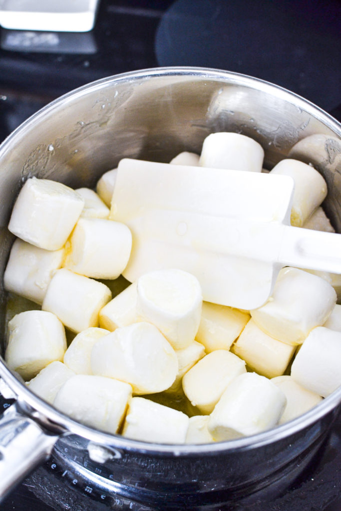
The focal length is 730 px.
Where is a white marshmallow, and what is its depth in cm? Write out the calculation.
Location: (136, 358)
Opposite edges: (93, 347), (176, 369)
Size in pixels = sqrt((176 - 93)^2 + (369 - 347)^2) = 86 px
Actual size ≈ 3.5 cm
Depth = focal length * actual size / size in pixels = 730 * 3.5 / 86 = 29.7 cm
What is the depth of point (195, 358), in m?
0.320
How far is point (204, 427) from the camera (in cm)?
29.4
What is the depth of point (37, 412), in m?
0.248
